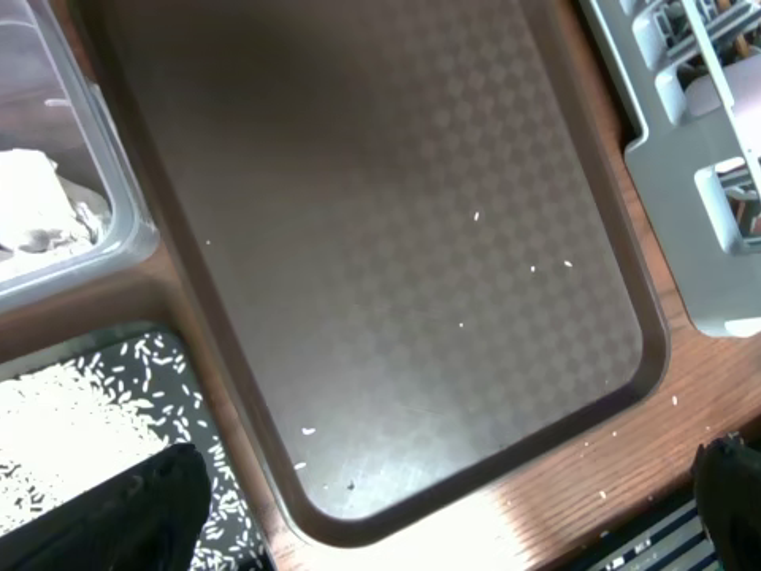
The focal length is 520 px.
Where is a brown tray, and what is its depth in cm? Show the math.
Position in the image: (360, 140)
Edge pixels: (190, 284), (590, 124)
Apparent size = sqrt((590 - 190)**2 + (284 - 124)**2) = 431 px
Physical size ~ 30.1 cm
Depth = focal length * physical size / apparent size = 520 * 30.1 / 431 = 36.3 cm
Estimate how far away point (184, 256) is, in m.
0.315
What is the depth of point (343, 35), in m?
0.346
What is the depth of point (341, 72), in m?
0.345
